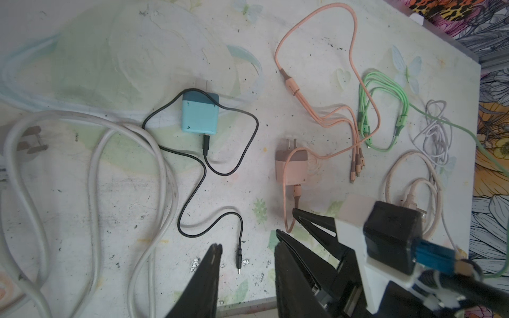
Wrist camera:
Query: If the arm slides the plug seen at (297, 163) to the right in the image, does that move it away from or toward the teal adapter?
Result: away from
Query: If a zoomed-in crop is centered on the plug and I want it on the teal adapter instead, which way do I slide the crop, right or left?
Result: left
